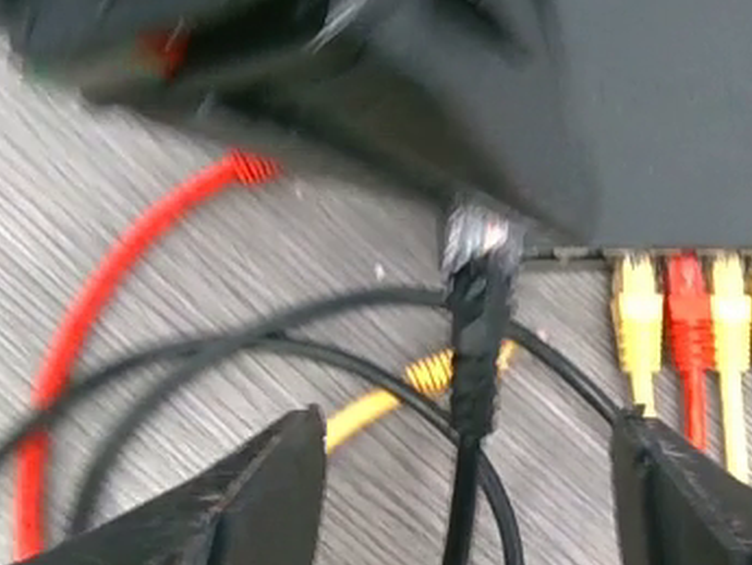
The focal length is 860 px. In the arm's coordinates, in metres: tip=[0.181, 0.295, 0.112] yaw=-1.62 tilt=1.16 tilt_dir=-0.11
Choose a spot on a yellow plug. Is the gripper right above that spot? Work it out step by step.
Yellow plug: at (637, 308)
Going straight down, the gripper lands at: (425, 494)
Error right in the image ≈ 0.058 m
Error up in the image ≈ 0.053 m
Image right, in the arm's axes = (cos(yaw), sin(yaw)) = (cos(-1.62), sin(-1.62)) = (-0.049, -0.999)
Image up, in the arm's axes = (-sin(yaw), cos(yaw)) = (0.999, -0.049)
Move = error right · image right + error up · image up = 0.058 · (-0.049, -0.999) + 0.053 · (0.999, -0.049) = (0.050, -0.061) m
Target = tip + move = (0.181, 0.295) + (0.050, -0.061) = (0.231, 0.234) m
Length of the move = √(0.050² + (-0.061)²) = 0.079 m
Lined up (within 0.02 m)? 0.079 ≥ 0.02, so no
